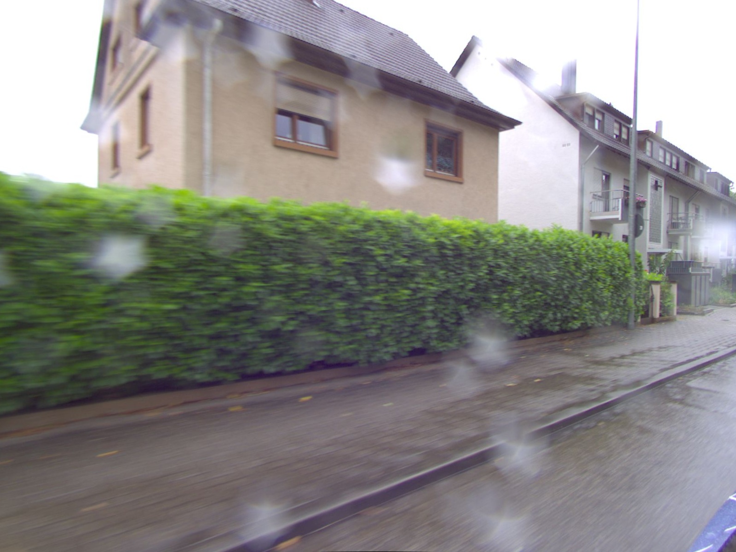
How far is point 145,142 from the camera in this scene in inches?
173

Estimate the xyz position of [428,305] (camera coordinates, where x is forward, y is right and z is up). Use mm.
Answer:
(6486, 867, -408)

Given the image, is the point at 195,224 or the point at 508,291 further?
the point at 508,291

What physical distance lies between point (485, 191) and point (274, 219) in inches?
438

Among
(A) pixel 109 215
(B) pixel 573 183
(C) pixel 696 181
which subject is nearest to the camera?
(A) pixel 109 215

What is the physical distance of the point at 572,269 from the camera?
357 inches

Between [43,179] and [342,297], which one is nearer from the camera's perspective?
[43,179]

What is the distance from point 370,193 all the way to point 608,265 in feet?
19.4

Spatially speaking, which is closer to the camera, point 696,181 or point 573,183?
point 573,183

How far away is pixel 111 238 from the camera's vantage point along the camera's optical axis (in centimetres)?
417

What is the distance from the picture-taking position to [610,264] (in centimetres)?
1016

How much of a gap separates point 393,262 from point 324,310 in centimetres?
119

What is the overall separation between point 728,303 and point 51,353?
76.5 ft

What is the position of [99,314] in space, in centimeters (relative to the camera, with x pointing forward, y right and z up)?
(403, -234, -32)

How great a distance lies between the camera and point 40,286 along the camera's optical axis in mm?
3827

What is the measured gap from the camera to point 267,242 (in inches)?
200

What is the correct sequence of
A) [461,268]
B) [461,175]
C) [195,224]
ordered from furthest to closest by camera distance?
[461,175] → [461,268] → [195,224]

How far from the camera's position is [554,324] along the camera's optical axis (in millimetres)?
8832

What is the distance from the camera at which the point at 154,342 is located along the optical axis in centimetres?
434

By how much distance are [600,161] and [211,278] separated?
2088 cm

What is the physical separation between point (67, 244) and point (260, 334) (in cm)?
199

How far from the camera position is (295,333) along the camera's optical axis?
210 inches

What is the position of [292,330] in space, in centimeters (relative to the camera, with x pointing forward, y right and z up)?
(531, -87, -61)
